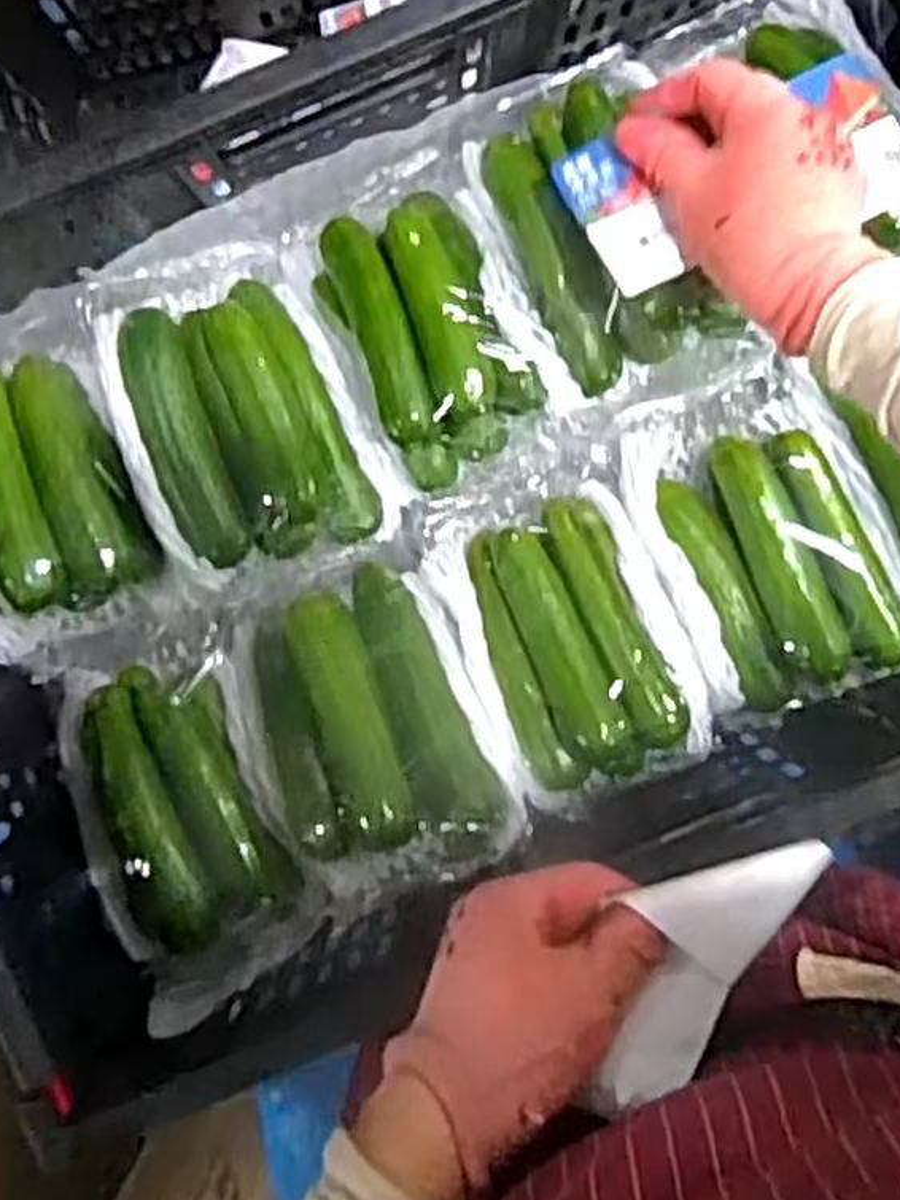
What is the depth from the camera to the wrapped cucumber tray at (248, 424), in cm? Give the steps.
Edge pixels: (162, 306), (283, 559)
Actual size across the line of sight ≈ 14.8 cm
Size in pixels = √((283 − 162)² + (559 − 306)²) = 280 px
Focal length ≈ 1110 px
Distance from the camera = focal length × actual size ÷ size in pixels = 1110 × 14.8 ÷ 280 = 58.7 cm
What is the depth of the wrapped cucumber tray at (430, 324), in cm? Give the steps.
Edge pixels: (326, 221), (457, 481)
Actual size across the line of sight ≈ 15.2 cm
Size in pixels = √((457 − 326)² + (481 − 221)²) = 291 px
Distance from the camera = focal length × actual size ÷ size in pixels = 1110 × 15.2 ÷ 291 = 58.0 cm
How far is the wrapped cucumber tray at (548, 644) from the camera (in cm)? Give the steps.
Edge pixels: (494, 492), (632, 779)
Actual size across the line of sight ≈ 16.1 cm
Size in pixels = √((632 − 494)² + (779 − 492)²) = 318 px
Distance from the camera = focal length × actual size ÷ size in pixels = 1110 × 16.1 ÷ 318 = 56.2 cm
